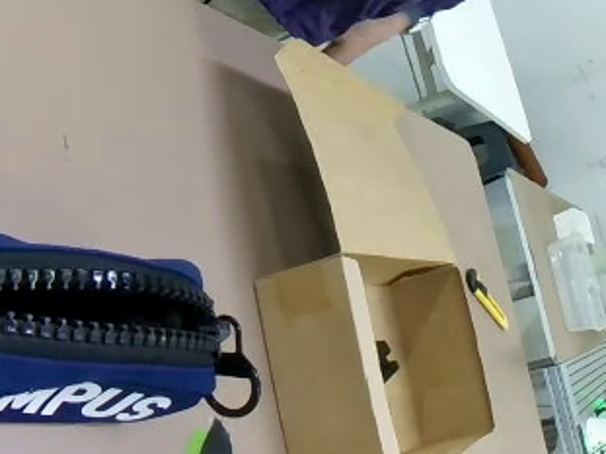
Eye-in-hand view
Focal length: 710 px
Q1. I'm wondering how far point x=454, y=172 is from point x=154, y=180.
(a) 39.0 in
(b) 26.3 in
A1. b

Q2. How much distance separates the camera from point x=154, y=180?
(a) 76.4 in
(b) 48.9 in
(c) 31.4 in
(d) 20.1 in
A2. d

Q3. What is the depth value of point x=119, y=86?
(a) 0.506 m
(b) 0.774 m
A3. a

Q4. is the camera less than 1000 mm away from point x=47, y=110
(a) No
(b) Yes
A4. b

